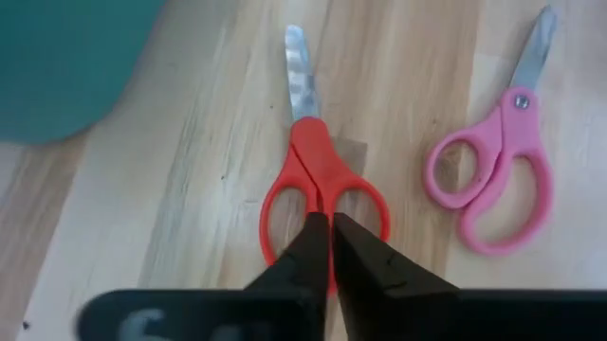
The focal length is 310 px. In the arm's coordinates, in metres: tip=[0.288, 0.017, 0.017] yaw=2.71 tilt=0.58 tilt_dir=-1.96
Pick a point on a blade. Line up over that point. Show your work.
Blade: at (300, 76)
Where the gripper would land: (330, 231)
Offset right in the picture ≈ -0.013 m
Offset up in the picture ≈ 0.071 m
Picture right, in the arm's axes = (cos(yaw), sin(yaw)) = (cos(2.71), sin(2.71)) = (-0.908, 0.418)
Picture up, in the arm's axes = (-sin(yaw), cos(yaw)) = (-0.418, -0.908)
Move = offset right × picture right + offset up × picture up = -0.013 × (-0.908, 0.418) + 0.071 × (-0.418, -0.908) = (-0.018, -0.070) m
Target = tip + move = (0.288, 0.017) + (-0.018, -0.070) = (0.270, -0.053) m
Length of the move = √((-0.018)² + (-0.070)²) = 0.072 m
Lined up before moving (within 0.02 m)? 0.072 ≥ 0.02, so no
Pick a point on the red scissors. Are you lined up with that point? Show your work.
Red scissors: at (322, 166)
Where the gripper would land: (330, 231)
Offset right in the picture ≈ -0.003 m
Offset up in the picture ≈ 0.027 m
Picture right, in the arm's axes = (cos(yaw), sin(yaw)) = (cos(2.71), sin(2.71)) = (-0.908, 0.418)
Picture up, in the arm's axes = (-sin(yaw), cos(yaw)) = (-0.418, -0.908)
Move = offset right × picture right + offset up × picture up = -0.003 × (-0.908, 0.418) + 0.027 × (-0.418, -0.908) = (-0.009, -0.026) m
Target = tip + move = (0.288, 0.017) + (-0.009, -0.026) = (0.279, -0.009) m
Length of the move = √((-0.009)² + (-0.026)²) = 0.028 m
Lined up (within 0.02 m)? 0.028 ≥ 0.02, so no
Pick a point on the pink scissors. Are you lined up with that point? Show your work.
Pink scissors: at (493, 180)
Where the gripper would land: (330, 231)
Offset right in the picture ≈ 0.074 m
Offset up in the picture ≈ 0.021 m
Picture right, in the arm's axes = (cos(yaw), sin(yaw)) = (cos(2.71), sin(2.71)) = (-0.908, 0.418)
Picture up, in the arm's axes = (-sin(yaw), cos(yaw)) = (-0.418, -0.908)
Move = offset right × picture right + offset up × picture up = 0.074 × (-0.908, 0.418) + 0.021 × (-0.418, -0.908) = (-0.076, 0.012) m
Target = tip + move = (0.288, 0.017) + (-0.076, 0.012) = (0.212, 0.029) m
Length of the move = √((-0.076)² + 0.012²) = 0.077 m
Lined up (within 0.02 m)? 0.077 ≥ 0.02, so no
